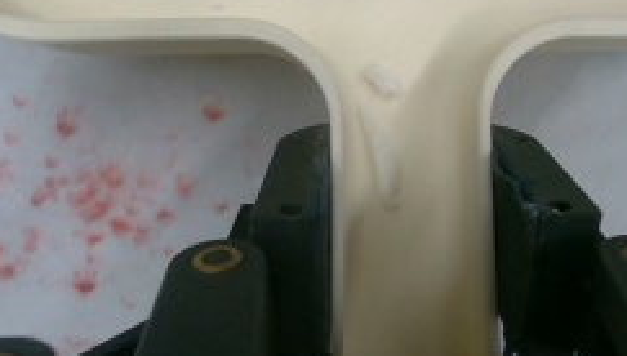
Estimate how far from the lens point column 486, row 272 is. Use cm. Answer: approximately 8.6 centimeters
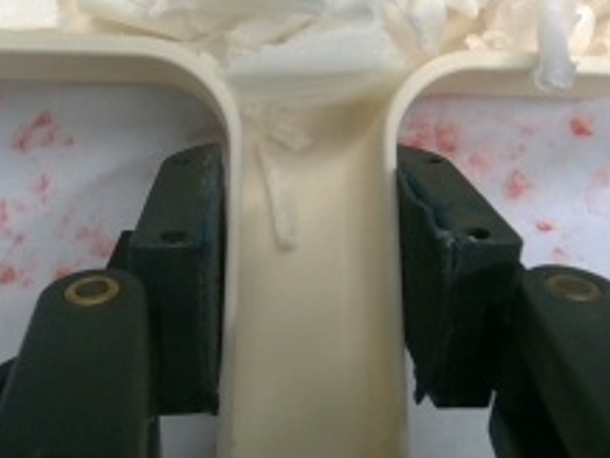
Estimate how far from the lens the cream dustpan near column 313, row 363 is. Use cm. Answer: approximately 9.4 centimeters
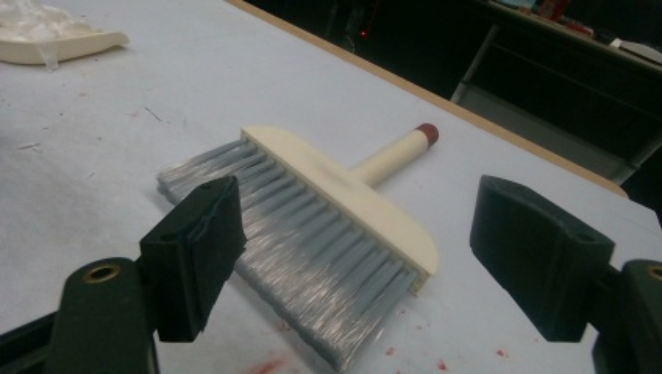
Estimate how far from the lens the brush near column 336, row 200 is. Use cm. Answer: approximately 20.7 centimeters
